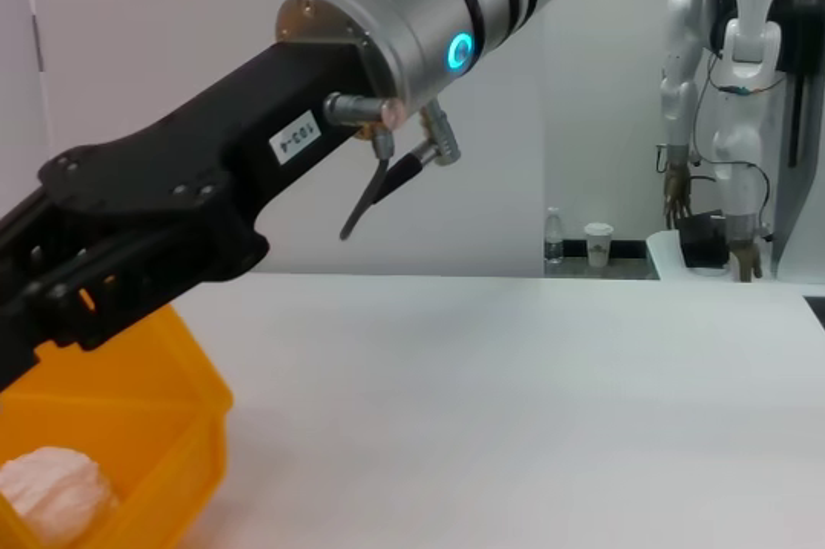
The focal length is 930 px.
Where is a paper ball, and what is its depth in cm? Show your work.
Position in the image: (55, 485)
Edge pixels: (26, 455), (89, 526)
Apparent span = √((89 - 26)² + (526 - 455)²) = 95 px
Actual span ≈ 4.1 cm
Distance from the camera = focal length · actual span / apparent span = 930 · 4.1 / 95 = 40.1 cm
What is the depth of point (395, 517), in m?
0.448
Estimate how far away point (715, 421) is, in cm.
52.7
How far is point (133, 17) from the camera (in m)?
0.726
